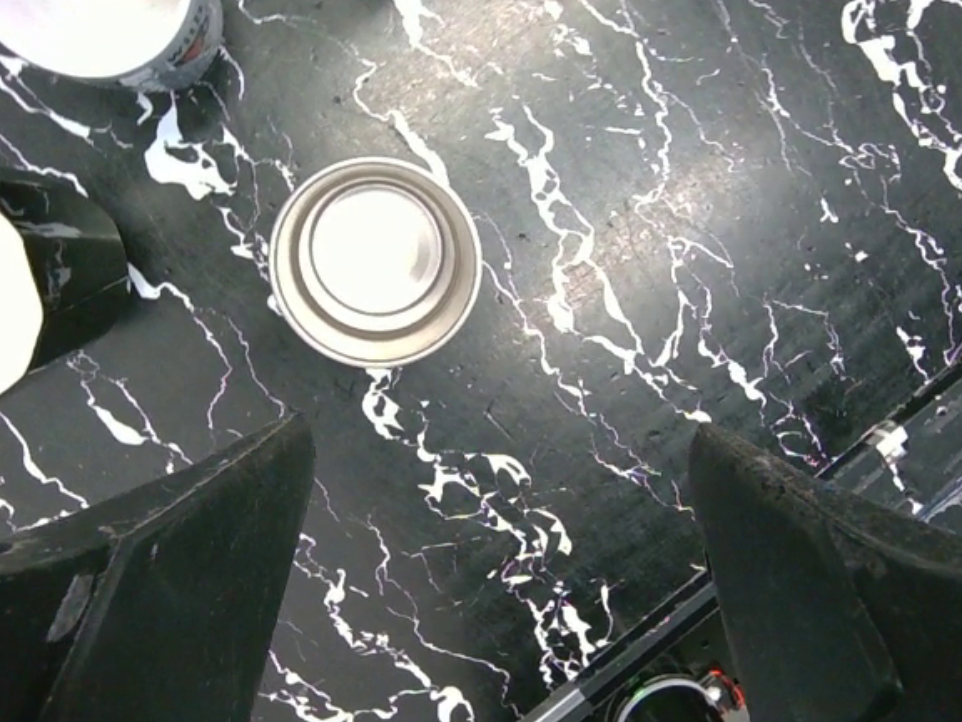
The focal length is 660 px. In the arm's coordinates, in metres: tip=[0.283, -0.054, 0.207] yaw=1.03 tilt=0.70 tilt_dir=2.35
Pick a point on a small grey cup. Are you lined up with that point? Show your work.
Small grey cup: pixel (101, 7)
Going straight down, the gripper lands at: (443, 350)
Offset right in the image ≈ -0.108 m
Offset up in the image ≈ 0.115 m
Image right, in the arm's axes = (cos(yaw), sin(yaw)) = (cos(1.03), sin(1.03)) = (0.515, 0.857)
Image up, in the arm's axes = (-sin(yaw), cos(yaw)) = (-0.857, 0.515)
Move = offset right × image right + offset up × image up = -0.108 × (0.515, 0.857) + 0.115 × (-0.857, 0.515) = (-0.154, -0.033) m
Target = tip + move = (0.283, -0.054) + (-0.154, -0.033) = (0.129, -0.087) m
Length of the move = √((-0.154)² + (-0.033)²) = 0.157 m
Lined up (within 0.02 m)? 0.157 ≥ 0.02, so no
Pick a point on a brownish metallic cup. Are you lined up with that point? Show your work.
Brownish metallic cup: pixel (376, 259)
Going straight down, the gripper lands at: (443, 350)
Offset right in the image ≈ -0.023 m
Offset up in the image ≈ 0.031 m
Image right, in the arm's axes = (cos(yaw), sin(yaw)) = (cos(1.03), sin(1.03)) = (0.515, 0.857)
Image up, in the arm's axes = (-sin(yaw), cos(yaw)) = (-0.857, 0.515)
Move = offset right × image right + offset up × image up = -0.023 × (0.515, 0.857) + 0.031 × (-0.857, 0.515) = (-0.038, -0.004) m
Target = tip + move = (0.283, -0.054) + (-0.038, -0.004) = (0.245, -0.058) m
Length of the move = √((-0.038)² + (-0.004)²) = 0.038 m
Lined up (within 0.02 m)? 0.038 ≥ 0.02, so no
